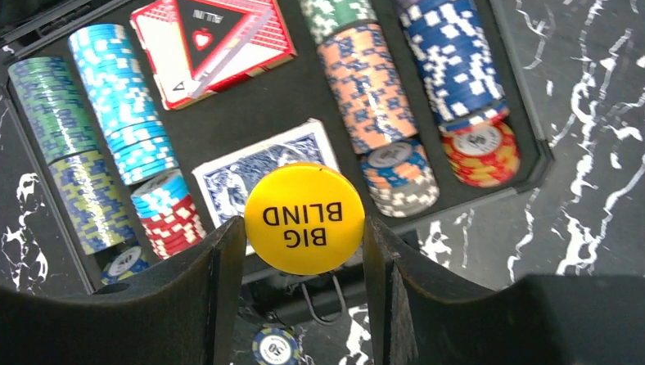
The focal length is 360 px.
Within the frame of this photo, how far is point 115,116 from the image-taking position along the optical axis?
224 millimetres

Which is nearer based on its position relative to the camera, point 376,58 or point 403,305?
point 403,305

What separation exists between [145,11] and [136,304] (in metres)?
0.221

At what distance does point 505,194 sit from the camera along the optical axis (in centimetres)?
20.9

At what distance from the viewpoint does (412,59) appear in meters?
0.208

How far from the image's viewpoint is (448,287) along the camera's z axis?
7.4 centimetres

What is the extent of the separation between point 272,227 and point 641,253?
0.273 metres

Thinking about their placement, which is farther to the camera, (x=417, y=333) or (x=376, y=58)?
(x=376, y=58)

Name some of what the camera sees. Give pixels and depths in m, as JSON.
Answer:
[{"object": "yellow BIG BLIND button", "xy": [304, 218], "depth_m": 0.144}]

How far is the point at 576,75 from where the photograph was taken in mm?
244

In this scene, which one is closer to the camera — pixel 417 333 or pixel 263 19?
pixel 417 333

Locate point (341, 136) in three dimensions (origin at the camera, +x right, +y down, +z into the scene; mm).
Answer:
(12, -29, 220)

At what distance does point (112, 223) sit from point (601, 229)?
347 mm

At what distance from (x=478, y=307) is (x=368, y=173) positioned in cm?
17.3

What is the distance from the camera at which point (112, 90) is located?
224 millimetres

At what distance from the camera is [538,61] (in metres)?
0.246

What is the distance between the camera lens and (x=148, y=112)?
23.2 centimetres

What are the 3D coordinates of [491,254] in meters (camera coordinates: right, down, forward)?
(0.128, 0.054, 0.268)
